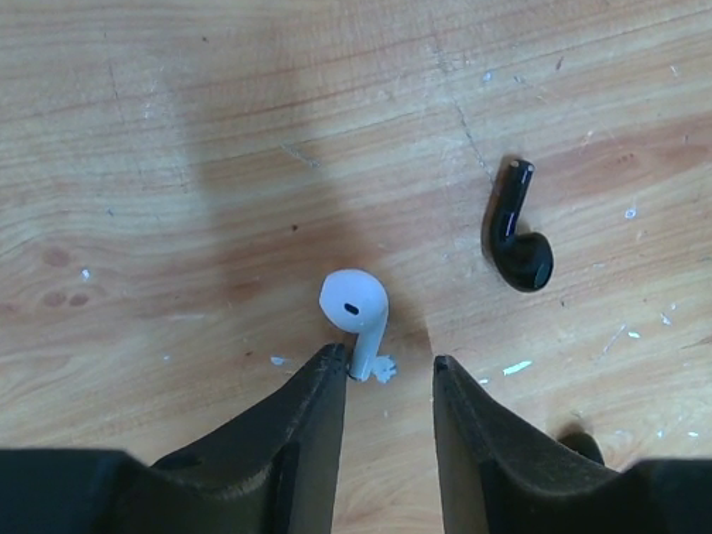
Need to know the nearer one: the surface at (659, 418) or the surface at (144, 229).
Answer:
The surface at (144, 229).
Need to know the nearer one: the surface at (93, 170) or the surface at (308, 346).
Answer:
The surface at (93, 170).
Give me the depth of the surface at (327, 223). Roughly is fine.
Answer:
0.14 m.
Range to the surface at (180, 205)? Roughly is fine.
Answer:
0.13 m.
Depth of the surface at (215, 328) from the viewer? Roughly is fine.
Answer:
0.14 m.
